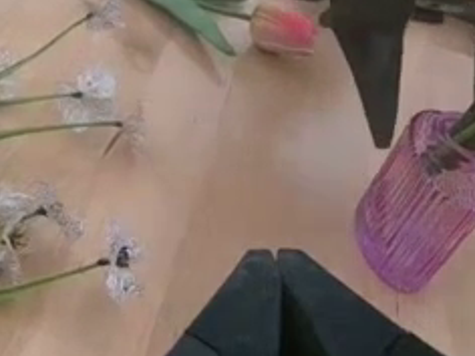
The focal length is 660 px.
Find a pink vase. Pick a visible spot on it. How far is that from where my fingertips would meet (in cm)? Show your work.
Where the fingertips would meet: pixel (280, 288), depth ≈ 10.9 cm
Pink vase: pixel (421, 212), depth ≈ 29.3 cm
Forward = object depth − fingertip depth = 29.3 − 10.9 = 18.4 cm
Right of the fingertips ≈ 8.1 cm
Down from the fingertips ≈ -0.3 cm
Straight-line distance = √(forward² + right² + down²) = √(18.4² + 8.1² + (-0.3)²) = 20.1 cm
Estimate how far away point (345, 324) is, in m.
0.077
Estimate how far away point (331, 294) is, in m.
0.086
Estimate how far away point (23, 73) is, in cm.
37.3
